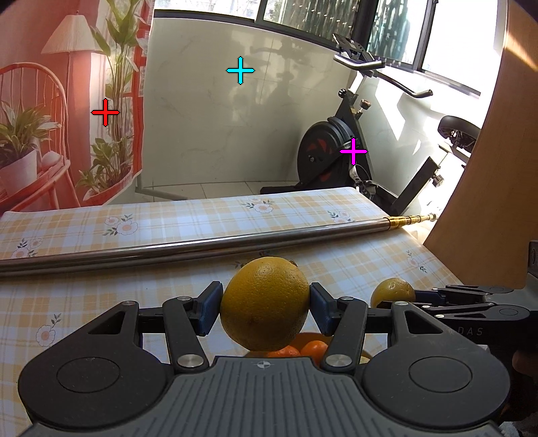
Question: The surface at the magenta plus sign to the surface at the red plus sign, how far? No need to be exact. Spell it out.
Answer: one hundred eleven centimetres

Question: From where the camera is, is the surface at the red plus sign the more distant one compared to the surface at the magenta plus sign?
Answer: nope

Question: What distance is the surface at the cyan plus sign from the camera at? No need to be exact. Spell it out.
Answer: one hundred eighteen centimetres

